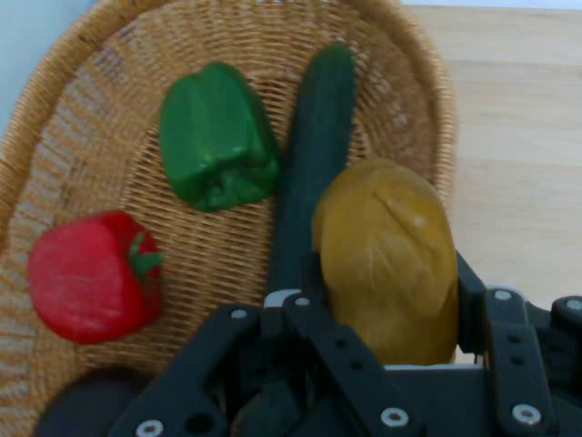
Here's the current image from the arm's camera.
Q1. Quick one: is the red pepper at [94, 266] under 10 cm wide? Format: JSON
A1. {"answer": true}

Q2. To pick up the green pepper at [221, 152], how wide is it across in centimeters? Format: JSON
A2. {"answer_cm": 7.0}

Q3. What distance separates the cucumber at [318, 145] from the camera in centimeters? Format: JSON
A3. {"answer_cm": 32.4}

